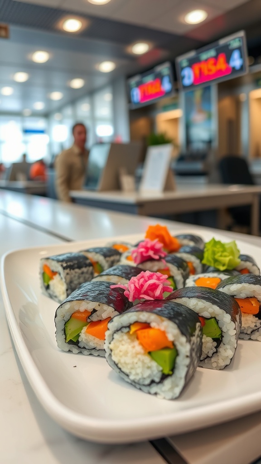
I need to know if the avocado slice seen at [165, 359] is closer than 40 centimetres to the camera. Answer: Yes
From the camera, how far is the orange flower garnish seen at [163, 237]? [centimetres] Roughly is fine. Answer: 47 centimetres
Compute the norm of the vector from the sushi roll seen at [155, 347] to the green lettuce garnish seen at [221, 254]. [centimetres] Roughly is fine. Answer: 15 centimetres
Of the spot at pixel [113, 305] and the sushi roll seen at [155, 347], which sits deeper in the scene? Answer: The spot at pixel [113, 305]
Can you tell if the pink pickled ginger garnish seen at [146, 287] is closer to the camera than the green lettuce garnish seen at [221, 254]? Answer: Yes
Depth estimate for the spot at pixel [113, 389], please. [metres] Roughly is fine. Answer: 0.28 metres
